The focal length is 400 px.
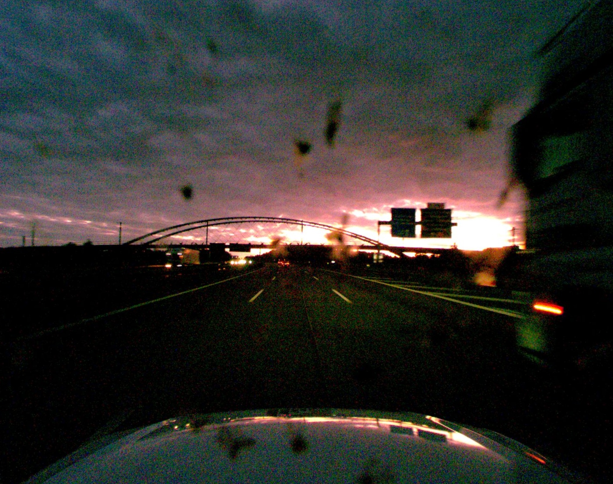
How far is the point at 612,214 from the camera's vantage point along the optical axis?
3465 mm

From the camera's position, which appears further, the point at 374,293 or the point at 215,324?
the point at 374,293

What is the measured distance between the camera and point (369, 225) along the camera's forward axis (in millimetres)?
64279

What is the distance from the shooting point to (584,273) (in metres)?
3.72

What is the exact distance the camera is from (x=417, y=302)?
45.1 ft

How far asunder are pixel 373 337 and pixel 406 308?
4.88 m

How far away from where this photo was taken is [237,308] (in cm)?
1295

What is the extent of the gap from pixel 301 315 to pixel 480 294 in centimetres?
924

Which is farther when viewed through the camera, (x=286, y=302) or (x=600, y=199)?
(x=286, y=302)

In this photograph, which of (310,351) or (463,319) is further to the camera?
(463,319)

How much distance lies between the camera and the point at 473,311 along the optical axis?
1148 centimetres

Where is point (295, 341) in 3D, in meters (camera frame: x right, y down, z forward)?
(-0.19, 1.86, 7.43)

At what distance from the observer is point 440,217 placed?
64.0 m

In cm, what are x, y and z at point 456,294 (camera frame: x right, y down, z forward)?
(642, 222, 1710)

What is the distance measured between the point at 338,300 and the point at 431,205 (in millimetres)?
53495

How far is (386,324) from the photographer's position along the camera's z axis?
927cm

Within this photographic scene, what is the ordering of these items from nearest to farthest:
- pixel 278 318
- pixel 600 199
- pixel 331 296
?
pixel 600 199 < pixel 278 318 < pixel 331 296

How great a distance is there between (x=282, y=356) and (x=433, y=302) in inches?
360

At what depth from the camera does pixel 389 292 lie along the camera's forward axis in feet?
59.2

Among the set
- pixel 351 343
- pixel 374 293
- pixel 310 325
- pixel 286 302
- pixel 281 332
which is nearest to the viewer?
pixel 351 343

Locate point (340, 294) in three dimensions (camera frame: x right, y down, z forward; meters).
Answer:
(1.54, 2.30, 17.47)

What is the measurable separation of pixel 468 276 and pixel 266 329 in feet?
56.3

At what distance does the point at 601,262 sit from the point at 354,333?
16.5ft
